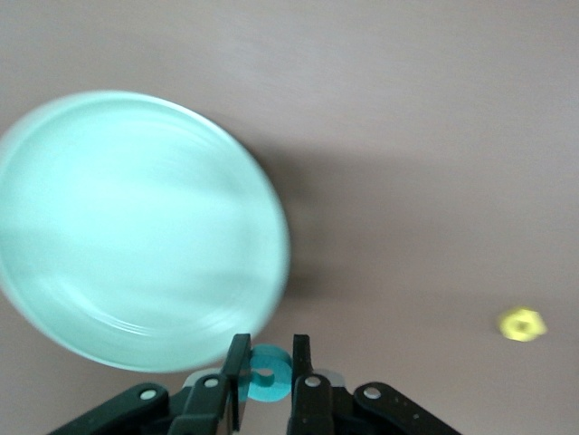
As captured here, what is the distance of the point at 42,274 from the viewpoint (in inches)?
9.84

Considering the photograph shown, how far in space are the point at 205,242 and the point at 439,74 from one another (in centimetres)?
19.6

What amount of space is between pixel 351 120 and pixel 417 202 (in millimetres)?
76

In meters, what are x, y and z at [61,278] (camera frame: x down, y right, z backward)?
(0.042, -0.169, -0.256)

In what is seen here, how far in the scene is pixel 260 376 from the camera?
0.156 metres

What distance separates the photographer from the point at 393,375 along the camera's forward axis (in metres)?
0.297

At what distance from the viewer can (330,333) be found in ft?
0.932

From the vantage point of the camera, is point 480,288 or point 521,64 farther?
point 480,288

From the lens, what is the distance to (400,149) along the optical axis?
0.243m

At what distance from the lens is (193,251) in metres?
0.256

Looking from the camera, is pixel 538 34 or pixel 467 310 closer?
pixel 538 34

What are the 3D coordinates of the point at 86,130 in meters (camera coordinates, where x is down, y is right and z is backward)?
(-0.059, -0.133, -0.225)

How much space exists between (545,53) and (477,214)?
111mm

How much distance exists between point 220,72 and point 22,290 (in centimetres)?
20.4

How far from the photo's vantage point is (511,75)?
230mm

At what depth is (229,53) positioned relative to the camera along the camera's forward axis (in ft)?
0.736

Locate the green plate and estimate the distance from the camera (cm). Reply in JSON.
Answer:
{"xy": [136, 227], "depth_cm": 25.1}

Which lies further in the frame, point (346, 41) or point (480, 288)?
point (480, 288)
